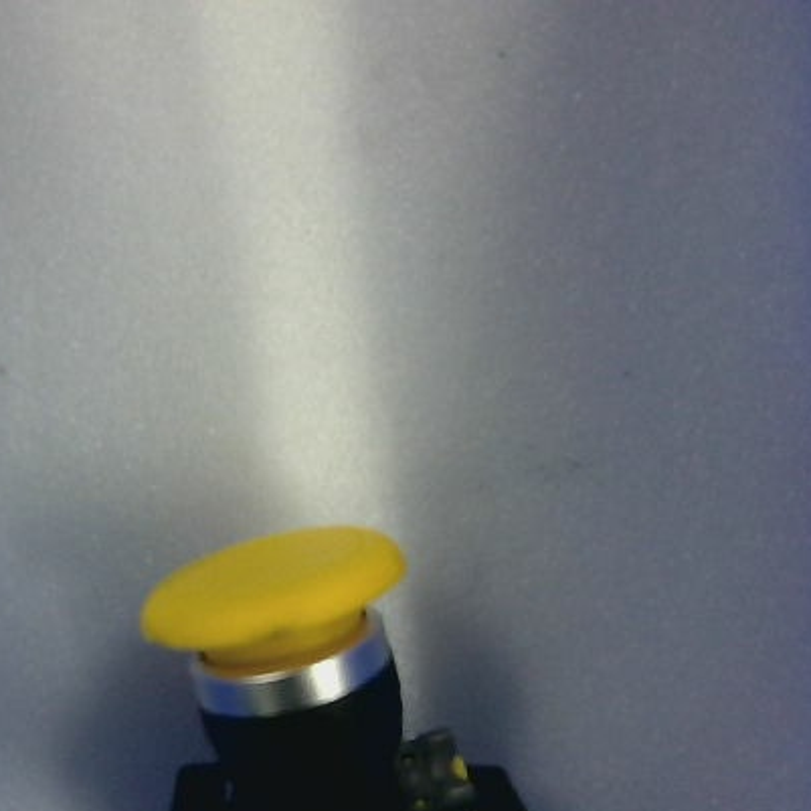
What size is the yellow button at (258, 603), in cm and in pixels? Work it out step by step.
True span ~ 4.2 cm
Endpoints: (142, 629), (403, 571)
Span in the image = sqrt((403 - 142)**2 + (629 - 571)**2) = 267 px
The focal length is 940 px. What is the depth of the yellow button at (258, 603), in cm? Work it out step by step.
Depth = focal length * true span / span in the image = 940 * 4.2 / 267 = 14.8 cm
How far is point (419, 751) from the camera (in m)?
0.15
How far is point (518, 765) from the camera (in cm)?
17.0
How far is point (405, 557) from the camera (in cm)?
16.5
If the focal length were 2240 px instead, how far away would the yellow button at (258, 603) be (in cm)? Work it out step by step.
Depth = focal length * true span / span in the image = 2240 * 4.2 / 267 = 35.2 cm
